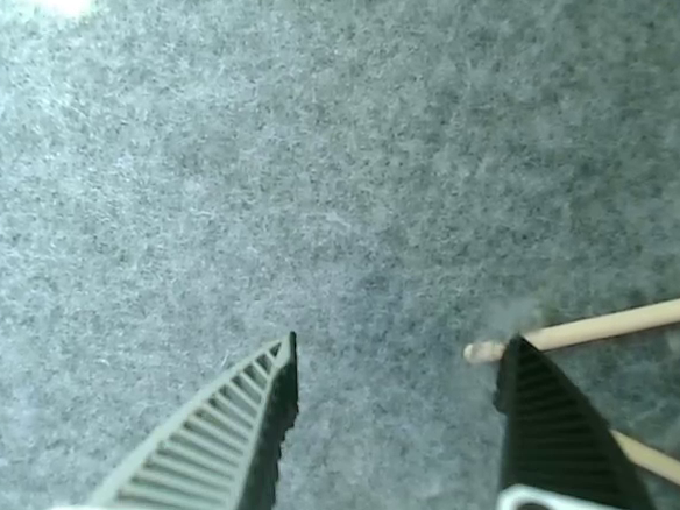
**the camera and pixel column 64, row 331 less than 8 cm apart?**
nope

**What's the range from the camera to pixel column 57, row 132?**
about 15.9 cm

**is pixel column 5, row 502 nearer to camera compared to pixel column 242, row 447**
nope

